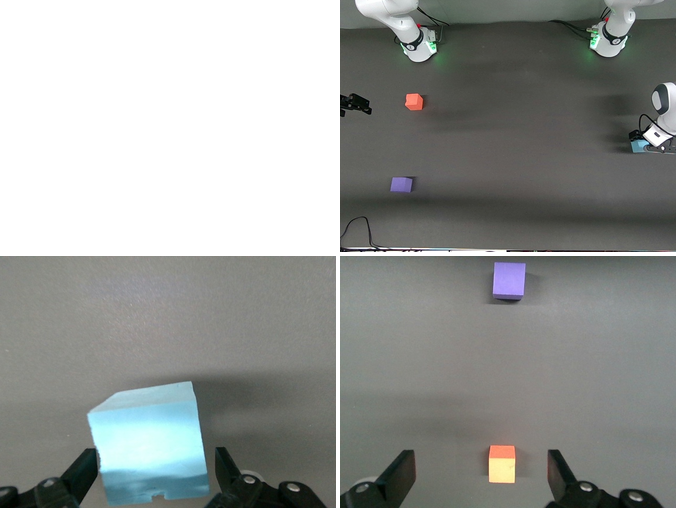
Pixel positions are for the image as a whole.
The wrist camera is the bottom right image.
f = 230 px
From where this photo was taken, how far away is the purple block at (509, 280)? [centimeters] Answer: 44.0 centimeters.
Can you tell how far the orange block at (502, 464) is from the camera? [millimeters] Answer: 510 millimeters.
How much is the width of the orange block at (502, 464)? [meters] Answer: 0.061 meters.
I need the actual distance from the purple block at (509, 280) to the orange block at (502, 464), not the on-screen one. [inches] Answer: 15.5 inches.
